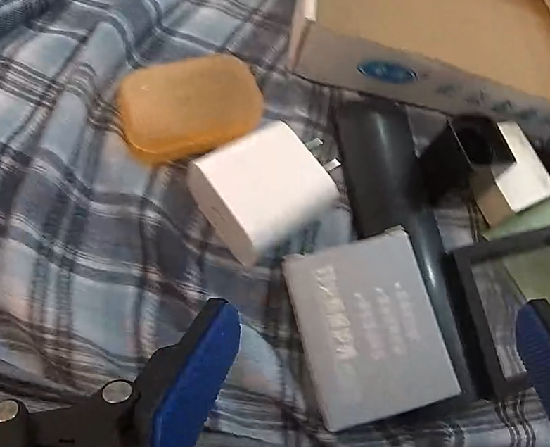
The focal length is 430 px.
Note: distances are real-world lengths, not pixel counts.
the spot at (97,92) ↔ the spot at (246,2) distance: 4.5 inches
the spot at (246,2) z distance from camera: 9.3 inches
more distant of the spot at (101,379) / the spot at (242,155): the spot at (242,155)
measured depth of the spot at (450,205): 8.0 inches
